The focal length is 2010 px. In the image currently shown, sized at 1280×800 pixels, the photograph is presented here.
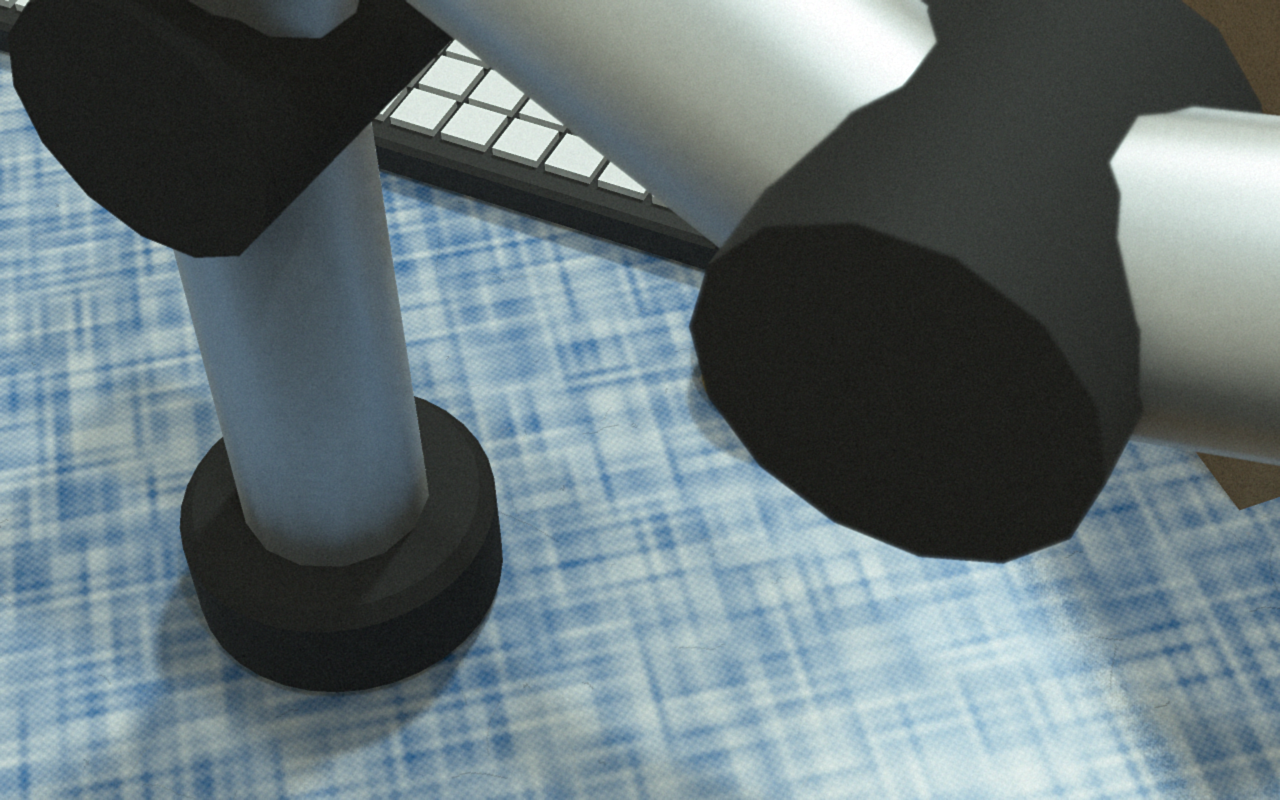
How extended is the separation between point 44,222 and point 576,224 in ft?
0.57

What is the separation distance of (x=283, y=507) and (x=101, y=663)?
81 mm

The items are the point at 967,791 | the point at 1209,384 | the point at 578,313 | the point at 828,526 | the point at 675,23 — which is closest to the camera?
the point at 1209,384

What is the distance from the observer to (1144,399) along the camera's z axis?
0.912ft

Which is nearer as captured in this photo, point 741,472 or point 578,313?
point 741,472

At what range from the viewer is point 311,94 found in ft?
1.30

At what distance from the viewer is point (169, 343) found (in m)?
0.62

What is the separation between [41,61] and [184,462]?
0.673 feet

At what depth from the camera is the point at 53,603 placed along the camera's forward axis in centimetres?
55.3

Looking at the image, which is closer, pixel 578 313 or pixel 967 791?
pixel 967 791

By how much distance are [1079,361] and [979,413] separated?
0.061 ft

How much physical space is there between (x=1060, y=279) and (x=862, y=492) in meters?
0.05

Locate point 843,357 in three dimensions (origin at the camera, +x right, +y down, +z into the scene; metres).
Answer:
(0.028, -0.006, 0.282)

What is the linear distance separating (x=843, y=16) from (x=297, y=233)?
6.82 inches

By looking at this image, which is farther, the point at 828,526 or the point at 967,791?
the point at 828,526

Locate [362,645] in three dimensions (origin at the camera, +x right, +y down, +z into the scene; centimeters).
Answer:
(-7.1, 6.3, 51.3)

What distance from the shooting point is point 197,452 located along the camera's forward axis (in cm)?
58.8

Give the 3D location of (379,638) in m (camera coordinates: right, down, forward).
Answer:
(-0.066, 0.061, 0.513)

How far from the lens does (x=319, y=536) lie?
0.51m

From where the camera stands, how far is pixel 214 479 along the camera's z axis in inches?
21.09

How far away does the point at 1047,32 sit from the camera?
28.8 cm

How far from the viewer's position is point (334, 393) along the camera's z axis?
1.541ft

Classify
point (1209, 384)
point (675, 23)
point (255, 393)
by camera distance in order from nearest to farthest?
1. point (1209, 384)
2. point (675, 23)
3. point (255, 393)
